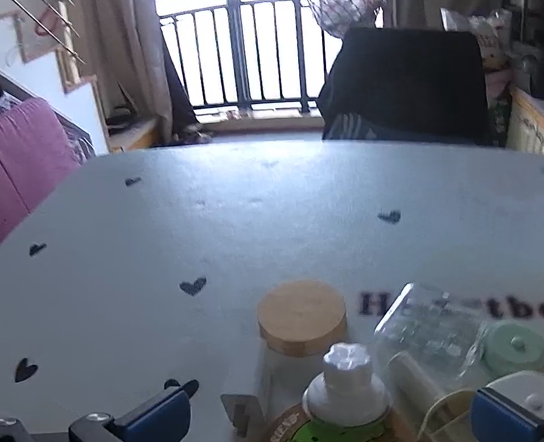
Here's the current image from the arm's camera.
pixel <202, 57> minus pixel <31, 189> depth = 1.3m
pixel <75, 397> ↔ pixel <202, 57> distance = 2.7m
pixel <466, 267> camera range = 0.4m
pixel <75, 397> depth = 0.3m
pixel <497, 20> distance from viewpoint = 1.7m
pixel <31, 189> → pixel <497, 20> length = 2.2m
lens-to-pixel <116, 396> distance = 0.3m
